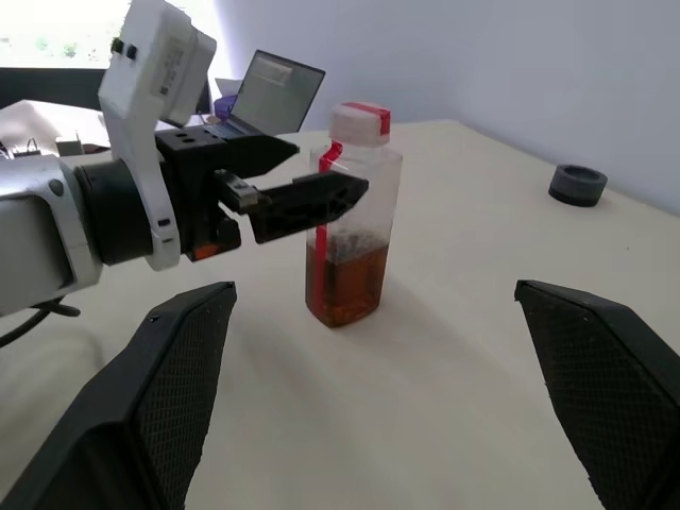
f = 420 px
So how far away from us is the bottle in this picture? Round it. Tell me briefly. I'd estimate 0.28m.
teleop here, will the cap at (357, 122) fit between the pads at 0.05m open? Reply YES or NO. YES
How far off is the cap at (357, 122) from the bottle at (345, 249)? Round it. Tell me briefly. approx 0.08m
